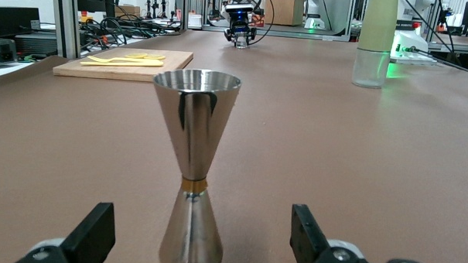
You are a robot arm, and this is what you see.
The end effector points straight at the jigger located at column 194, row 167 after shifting 6 millimeters left and 23 millimeters up.
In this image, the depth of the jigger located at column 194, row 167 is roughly 166 millimeters.
